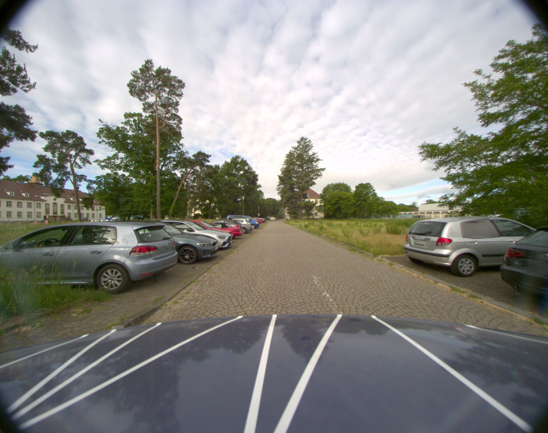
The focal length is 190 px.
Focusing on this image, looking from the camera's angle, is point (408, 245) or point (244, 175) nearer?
point (408, 245)

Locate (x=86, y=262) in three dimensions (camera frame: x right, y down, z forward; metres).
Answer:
(-3.68, 0.86, 3.76)

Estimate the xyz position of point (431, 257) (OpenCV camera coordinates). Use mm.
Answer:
(4142, 1031, 5093)

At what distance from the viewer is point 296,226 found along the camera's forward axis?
33585 mm

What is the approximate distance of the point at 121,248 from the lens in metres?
3.99

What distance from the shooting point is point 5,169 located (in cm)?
627

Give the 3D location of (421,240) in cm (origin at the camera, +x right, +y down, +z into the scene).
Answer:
(424, 64, 560)

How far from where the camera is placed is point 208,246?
6954 mm

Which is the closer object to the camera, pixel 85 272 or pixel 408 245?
pixel 85 272

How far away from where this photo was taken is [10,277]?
342cm

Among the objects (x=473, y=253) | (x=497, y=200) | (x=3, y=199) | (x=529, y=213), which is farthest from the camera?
(x=3, y=199)

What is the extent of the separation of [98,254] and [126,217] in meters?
75.0

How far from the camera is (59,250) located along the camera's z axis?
384cm

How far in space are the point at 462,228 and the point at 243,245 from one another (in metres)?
10.1

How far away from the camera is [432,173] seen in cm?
840

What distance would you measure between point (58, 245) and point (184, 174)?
172 feet

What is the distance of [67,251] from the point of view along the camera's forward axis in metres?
3.89

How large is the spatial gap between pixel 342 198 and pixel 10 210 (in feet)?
396

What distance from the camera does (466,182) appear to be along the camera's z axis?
7.28 m

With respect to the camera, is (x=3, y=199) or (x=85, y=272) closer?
(x=85, y=272)

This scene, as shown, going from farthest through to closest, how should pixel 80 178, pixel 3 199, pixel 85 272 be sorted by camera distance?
pixel 3 199 → pixel 80 178 → pixel 85 272

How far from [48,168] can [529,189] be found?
66.6m

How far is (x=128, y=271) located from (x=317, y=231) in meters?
16.1
